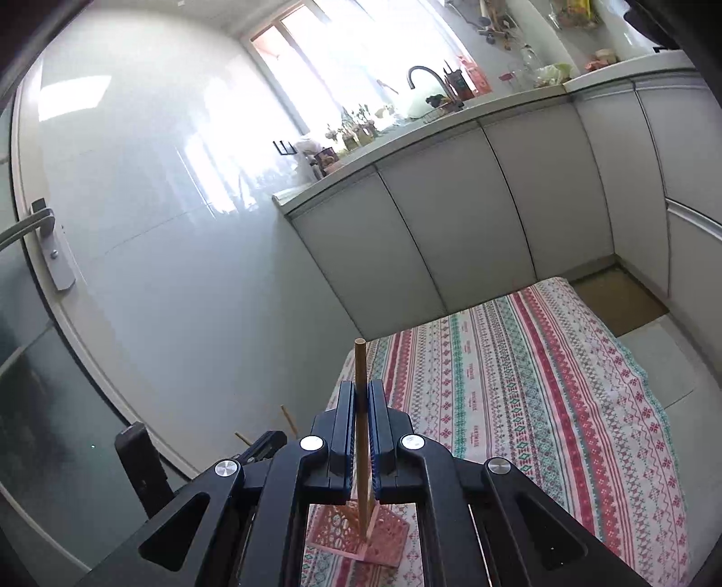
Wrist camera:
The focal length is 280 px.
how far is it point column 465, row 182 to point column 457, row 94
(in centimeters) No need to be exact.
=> About 74 cm apart.
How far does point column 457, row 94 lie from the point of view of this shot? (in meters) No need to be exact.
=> Roughly 1.04 m.
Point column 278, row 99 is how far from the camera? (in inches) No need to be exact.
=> 51 in, roughly.
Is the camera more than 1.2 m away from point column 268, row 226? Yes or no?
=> No.
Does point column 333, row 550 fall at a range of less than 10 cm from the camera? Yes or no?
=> No.
